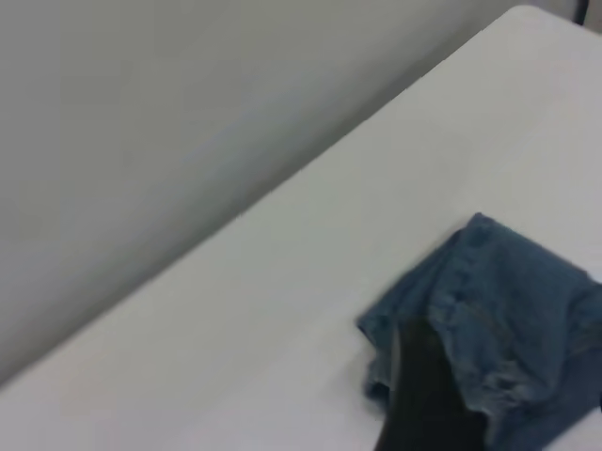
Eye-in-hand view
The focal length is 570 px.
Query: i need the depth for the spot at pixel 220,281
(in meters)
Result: 0.772 meters
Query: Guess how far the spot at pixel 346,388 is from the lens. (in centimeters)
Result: 66.6 centimeters
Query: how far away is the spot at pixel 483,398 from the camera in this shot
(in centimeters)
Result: 55.6 centimeters
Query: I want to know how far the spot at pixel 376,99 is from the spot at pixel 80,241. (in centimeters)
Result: 52.2 centimeters
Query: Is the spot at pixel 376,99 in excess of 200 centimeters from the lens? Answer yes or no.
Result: no
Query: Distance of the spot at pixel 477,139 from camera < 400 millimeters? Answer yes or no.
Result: no
